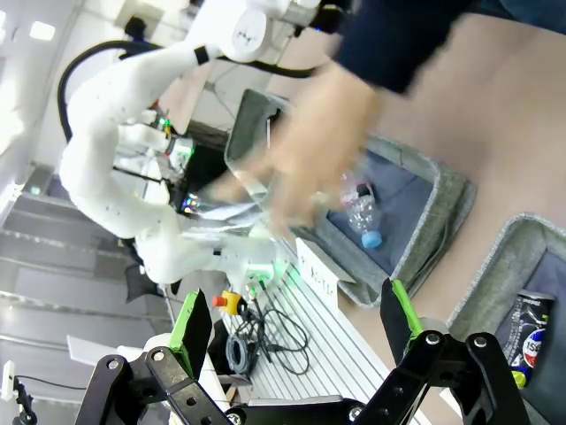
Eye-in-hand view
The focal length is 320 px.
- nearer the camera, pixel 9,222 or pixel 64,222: pixel 9,222
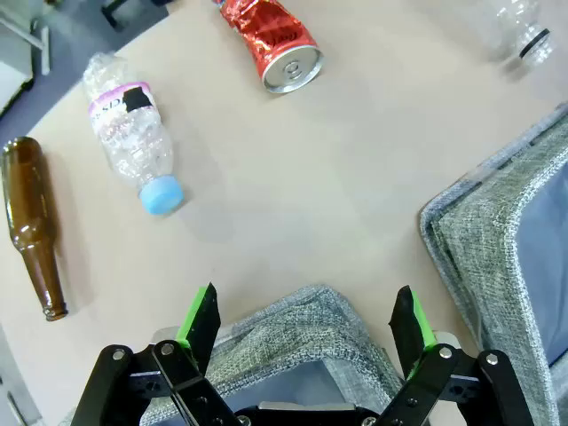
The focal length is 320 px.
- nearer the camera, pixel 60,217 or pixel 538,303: pixel 538,303
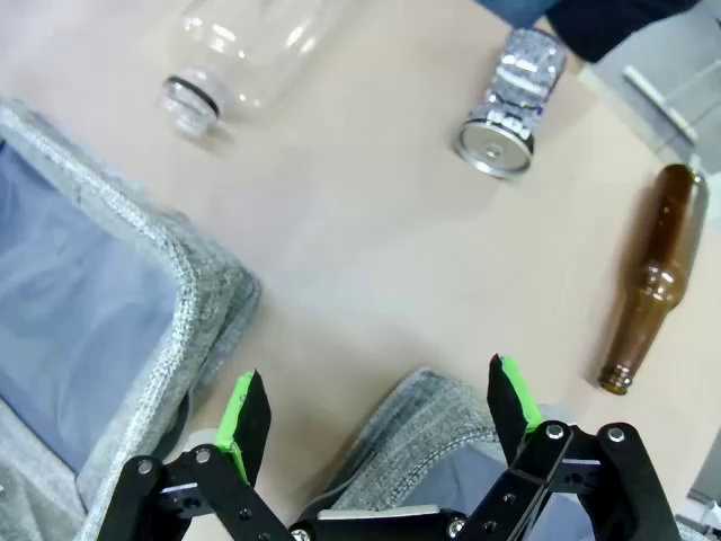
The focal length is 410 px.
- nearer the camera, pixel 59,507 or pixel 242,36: pixel 59,507
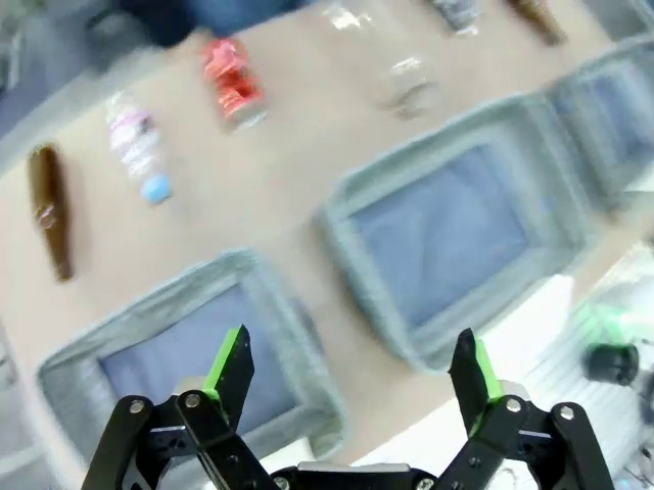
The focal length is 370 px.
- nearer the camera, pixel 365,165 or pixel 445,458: pixel 365,165
